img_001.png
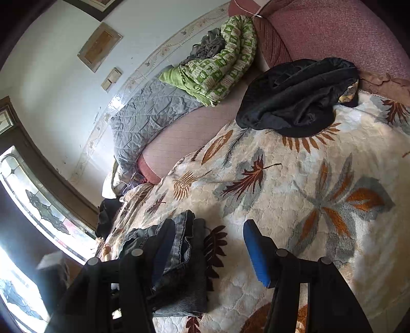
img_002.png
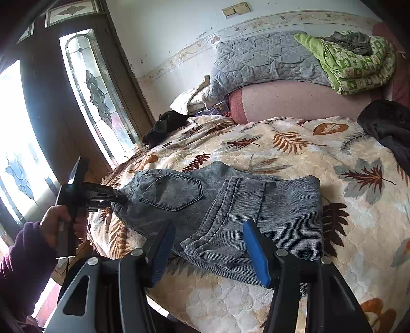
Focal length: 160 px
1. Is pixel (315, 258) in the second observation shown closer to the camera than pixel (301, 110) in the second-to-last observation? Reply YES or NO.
YES
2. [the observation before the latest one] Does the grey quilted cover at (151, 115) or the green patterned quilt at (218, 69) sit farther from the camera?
grey quilted cover
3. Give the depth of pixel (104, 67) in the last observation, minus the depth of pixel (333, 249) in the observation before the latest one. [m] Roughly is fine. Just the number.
0.75
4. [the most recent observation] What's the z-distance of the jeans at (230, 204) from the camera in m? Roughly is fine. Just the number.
0.25
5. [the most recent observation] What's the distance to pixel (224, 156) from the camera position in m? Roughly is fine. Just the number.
0.45
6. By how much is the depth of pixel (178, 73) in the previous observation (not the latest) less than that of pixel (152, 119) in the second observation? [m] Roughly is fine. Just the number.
0.78
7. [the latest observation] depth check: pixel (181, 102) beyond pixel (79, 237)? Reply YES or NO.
YES
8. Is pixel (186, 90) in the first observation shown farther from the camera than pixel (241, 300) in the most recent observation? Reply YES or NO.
YES
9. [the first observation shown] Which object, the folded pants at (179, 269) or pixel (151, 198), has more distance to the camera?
pixel (151, 198)
